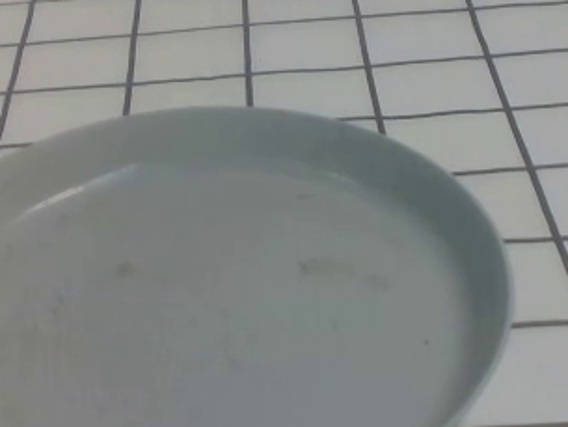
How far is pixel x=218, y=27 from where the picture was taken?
~19.5 inches

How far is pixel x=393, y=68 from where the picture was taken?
~18.0 inches

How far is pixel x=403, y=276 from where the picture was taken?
~13.6 inches

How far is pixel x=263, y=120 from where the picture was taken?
~15.6 inches

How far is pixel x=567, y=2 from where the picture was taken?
~19.4 inches

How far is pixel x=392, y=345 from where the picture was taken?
~12.7 inches

